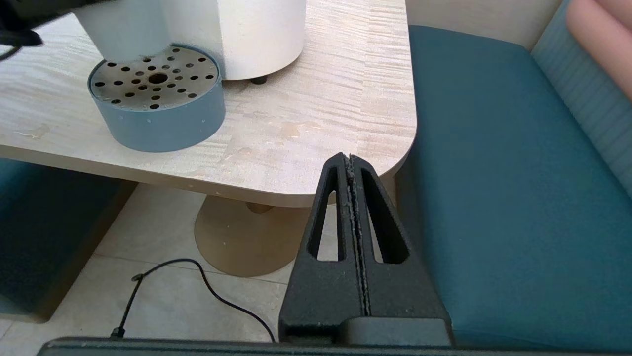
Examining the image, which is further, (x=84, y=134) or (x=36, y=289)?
(x=36, y=289)

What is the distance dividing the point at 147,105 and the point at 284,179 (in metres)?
0.14

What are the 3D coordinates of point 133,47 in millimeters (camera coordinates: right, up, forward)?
(-155, 110, 268)

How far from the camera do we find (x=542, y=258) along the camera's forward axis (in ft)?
1.89

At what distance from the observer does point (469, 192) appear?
0.67m

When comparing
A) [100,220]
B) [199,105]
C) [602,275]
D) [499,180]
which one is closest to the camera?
[199,105]

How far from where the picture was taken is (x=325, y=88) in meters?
0.39

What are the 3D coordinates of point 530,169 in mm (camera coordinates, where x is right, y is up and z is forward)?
(490, 20, 723)

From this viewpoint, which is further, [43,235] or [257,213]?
[257,213]

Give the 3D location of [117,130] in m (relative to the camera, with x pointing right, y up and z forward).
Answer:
(-0.179, 0.042, 0.284)

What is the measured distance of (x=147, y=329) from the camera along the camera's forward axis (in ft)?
2.71

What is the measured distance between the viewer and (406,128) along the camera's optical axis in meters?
0.35

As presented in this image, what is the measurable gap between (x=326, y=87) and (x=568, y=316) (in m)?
0.54

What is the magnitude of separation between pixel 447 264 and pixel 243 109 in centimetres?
44.0

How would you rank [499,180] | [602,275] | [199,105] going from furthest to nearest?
1. [499,180]
2. [602,275]
3. [199,105]

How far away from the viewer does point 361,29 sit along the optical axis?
0.51 meters

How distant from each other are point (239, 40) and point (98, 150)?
0.589 ft

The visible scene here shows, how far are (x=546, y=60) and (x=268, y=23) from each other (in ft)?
3.64

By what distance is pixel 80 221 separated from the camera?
852 millimetres

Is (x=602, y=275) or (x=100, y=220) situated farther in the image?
(x=100, y=220)

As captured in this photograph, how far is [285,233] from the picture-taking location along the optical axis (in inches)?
40.50

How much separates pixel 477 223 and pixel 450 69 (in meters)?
0.57

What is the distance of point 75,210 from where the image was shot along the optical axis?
825 millimetres
